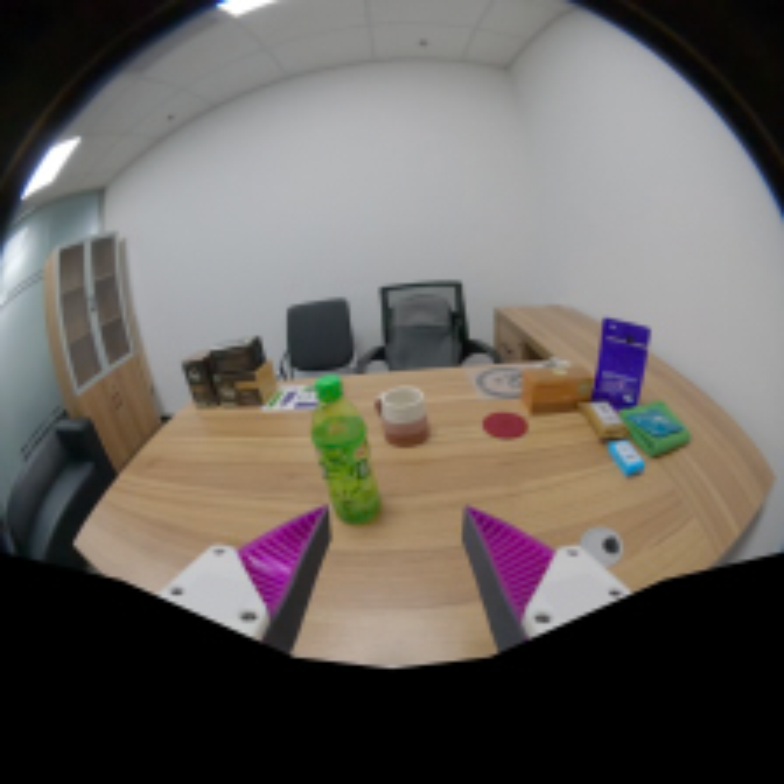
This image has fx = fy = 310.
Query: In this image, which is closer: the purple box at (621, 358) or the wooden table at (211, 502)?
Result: the wooden table
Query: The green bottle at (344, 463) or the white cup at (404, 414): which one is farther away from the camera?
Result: the white cup
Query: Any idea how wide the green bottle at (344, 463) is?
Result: 5.6 cm
